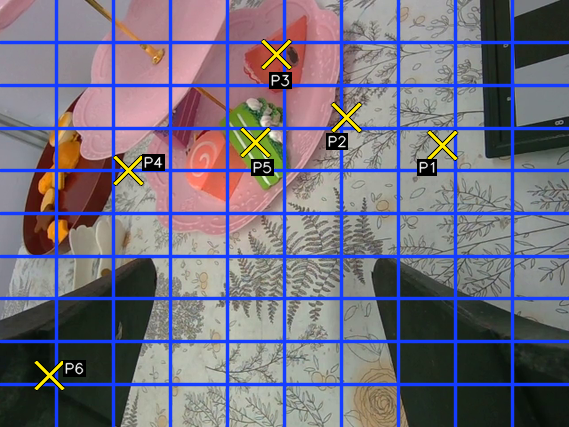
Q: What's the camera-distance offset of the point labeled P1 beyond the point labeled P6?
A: 0.179 m.
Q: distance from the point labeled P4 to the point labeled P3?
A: 0.289 m.
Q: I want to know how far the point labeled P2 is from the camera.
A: 0.311 m.
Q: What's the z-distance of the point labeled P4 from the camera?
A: 0.521 m.
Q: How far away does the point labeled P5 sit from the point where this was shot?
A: 0.317 m.
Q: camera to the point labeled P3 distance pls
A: 0.336 m.
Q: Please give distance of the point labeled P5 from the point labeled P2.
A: 0.076 m.
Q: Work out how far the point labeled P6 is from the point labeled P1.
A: 0.246 m.
